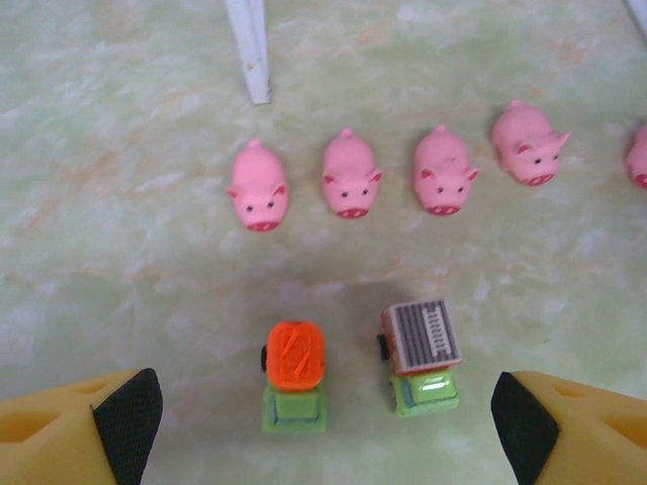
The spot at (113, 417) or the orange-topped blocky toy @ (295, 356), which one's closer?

The spot at (113, 417).

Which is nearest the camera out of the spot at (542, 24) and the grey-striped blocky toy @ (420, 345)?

The grey-striped blocky toy @ (420, 345).

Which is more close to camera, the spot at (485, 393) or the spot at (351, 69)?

The spot at (485, 393).

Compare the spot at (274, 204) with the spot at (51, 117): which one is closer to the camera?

The spot at (274, 204).

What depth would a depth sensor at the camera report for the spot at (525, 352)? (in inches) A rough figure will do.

8in.

